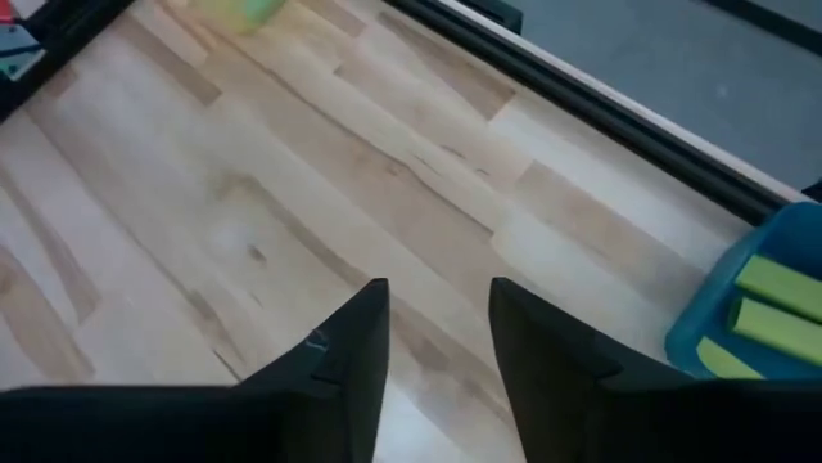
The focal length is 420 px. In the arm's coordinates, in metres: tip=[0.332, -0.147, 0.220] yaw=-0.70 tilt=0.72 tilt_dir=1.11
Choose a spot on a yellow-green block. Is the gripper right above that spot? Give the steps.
Yellow-green block: pixel (786, 287)
Spot straight below the gripper: (484, 348)
Offset right in the image ~ 0.209 m
Offset up in the image ~ 0.037 m
Image right, in the arm's axes = (cos(yaw), sin(yaw)) = (cos(-0.70), sin(-0.70)) = (0.765, -0.644)
Image up, in the arm's axes = (-sin(yaw), cos(yaw)) = (0.644, 0.765)
Move = offset right * image right + offset up * image up = 0.209 * (0.765, -0.644) + 0.037 * (0.644, 0.765) = (0.184, -0.106) m
New position = tip + move = (0.332, -0.147) + (0.184, -0.106) = (0.516, -0.253) m
Length of the move = sqrt(0.184**2 + (-0.106)**2) = 0.212 m
Lined up (within 0.02 m)? 0.212 >= 0.02, so no
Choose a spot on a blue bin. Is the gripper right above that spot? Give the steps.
Blue bin: pixel (786, 239)
Spot straight below the gripper: (484, 348)
Offset right in the image ~ 0.206 m
Offset up in the image ~ 0.066 m
Image right, in the arm's axes = (cos(yaw), sin(yaw)) = (cos(-0.70), sin(-0.70)) = (0.765, -0.644)
Image up, in the arm's axes = (-sin(yaw), cos(yaw)) = (0.644, 0.765)
Move = offset right * image right + offset up * image up = 0.206 * (0.765, -0.644) + 0.066 * (0.644, 0.765) = (0.200, -0.082) m
New position = tip + move = (0.332, -0.147) + (0.200, -0.082) = (0.532, -0.229) m
Length of the move = sqrt(0.200**2 + (-0.082)**2) = 0.216 m
Lined up (within 0.02 m)? 0.216 >= 0.02, so no
